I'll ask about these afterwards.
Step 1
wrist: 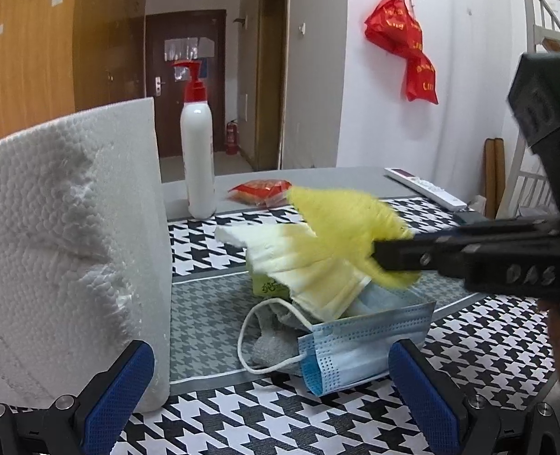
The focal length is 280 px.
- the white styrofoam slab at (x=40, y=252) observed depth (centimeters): 7.1
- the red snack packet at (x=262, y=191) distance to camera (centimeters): 38.9
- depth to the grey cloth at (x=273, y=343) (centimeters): 16.8
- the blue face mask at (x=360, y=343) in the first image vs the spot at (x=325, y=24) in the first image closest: blue face mask at (x=360, y=343) in the first image
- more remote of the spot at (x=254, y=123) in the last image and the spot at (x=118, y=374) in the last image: spot at (x=254, y=123) in the last image
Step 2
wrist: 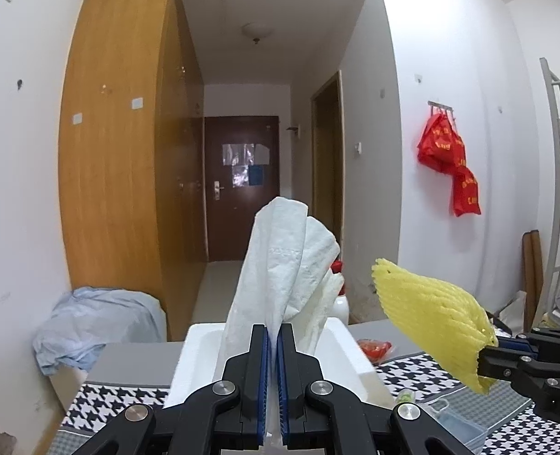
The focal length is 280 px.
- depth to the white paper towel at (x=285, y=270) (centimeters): 12.6
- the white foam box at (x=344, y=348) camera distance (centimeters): 26.0
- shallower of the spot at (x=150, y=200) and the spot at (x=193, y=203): spot at (x=150, y=200)
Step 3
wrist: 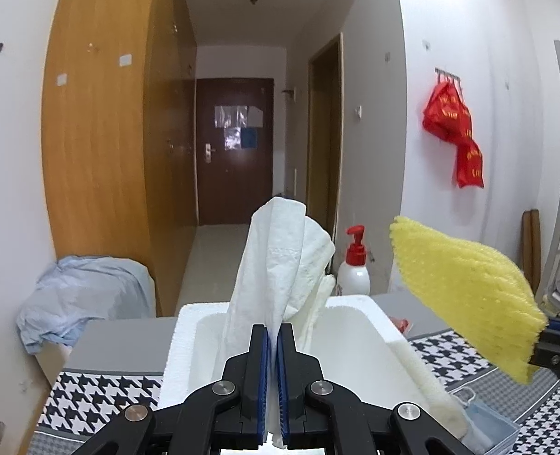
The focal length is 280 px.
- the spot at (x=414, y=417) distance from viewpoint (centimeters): 5.8
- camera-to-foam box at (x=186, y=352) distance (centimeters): 17.8
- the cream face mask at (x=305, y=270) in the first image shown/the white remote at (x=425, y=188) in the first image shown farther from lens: white remote
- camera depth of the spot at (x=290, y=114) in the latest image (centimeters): 347.1
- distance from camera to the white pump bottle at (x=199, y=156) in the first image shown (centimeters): 31.5
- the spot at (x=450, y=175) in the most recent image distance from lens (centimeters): 140.2
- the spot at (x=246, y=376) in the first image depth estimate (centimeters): 16.4
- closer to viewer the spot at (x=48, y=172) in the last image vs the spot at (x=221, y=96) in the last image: spot at (x=48, y=172) in the last image
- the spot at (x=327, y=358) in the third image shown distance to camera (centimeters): 25.2
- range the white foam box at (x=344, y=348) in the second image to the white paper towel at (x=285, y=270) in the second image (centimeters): 17.9
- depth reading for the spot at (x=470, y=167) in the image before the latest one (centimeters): 147.7
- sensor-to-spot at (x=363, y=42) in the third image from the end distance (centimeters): 114.5
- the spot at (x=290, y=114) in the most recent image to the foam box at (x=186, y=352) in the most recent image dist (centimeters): 365.2
